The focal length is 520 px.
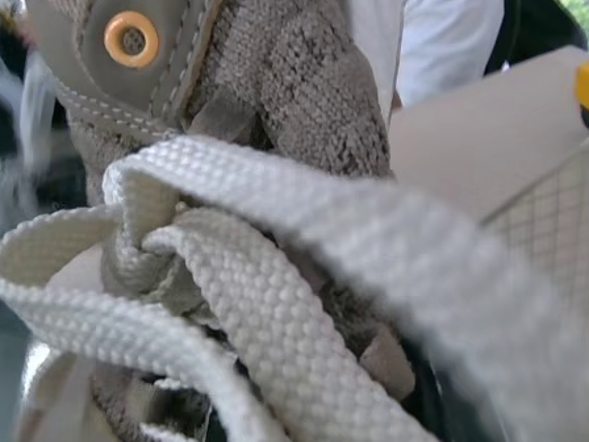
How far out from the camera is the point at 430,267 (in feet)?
0.289

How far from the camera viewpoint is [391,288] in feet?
0.296

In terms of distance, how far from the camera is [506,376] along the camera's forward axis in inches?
3.31

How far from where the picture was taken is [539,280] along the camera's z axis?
92 millimetres

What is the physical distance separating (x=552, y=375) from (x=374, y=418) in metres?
0.031

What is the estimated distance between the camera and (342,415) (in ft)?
0.299

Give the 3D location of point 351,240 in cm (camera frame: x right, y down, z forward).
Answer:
(1.0, 0.3, 9.1)

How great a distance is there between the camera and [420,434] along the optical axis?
0.286ft

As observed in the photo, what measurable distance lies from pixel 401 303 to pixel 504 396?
0.023 m

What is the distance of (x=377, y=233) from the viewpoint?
0.295 feet

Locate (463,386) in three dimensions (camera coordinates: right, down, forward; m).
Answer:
(0.029, 0.029, 0.088)

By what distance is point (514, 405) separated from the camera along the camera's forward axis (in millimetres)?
83

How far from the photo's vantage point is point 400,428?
8.8 centimetres

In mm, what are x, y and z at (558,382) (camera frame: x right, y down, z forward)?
(44, 27, 83)
